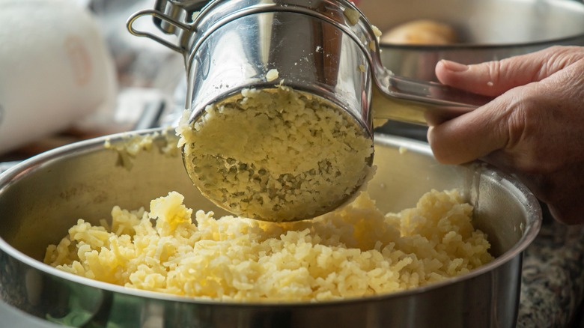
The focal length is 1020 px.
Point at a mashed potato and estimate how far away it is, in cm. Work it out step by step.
Location: (278, 250)
Edges: (44, 259), (487, 247)
Size in pixels = sqrt((487 - 44)**2 + (259 - 247)**2) = 443 px
Actual size ~ 18.5 cm
Depth = focal length * actual size / size in pixels = 1020 * 18.5 / 443 = 42.6 cm
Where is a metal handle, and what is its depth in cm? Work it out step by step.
Location: (419, 100)
Edges: (373, 94), (490, 100)
Size in pixels = sqrt((490 - 373)**2 + (100 - 94)**2) = 117 px
Actual size ~ 5.1 cm
Depth = focal length * actual size / size in pixels = 1020 * 5.1 / 117 = 44.5 cm
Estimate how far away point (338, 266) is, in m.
0.398
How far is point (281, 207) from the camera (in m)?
0.430
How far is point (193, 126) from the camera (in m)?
0.409
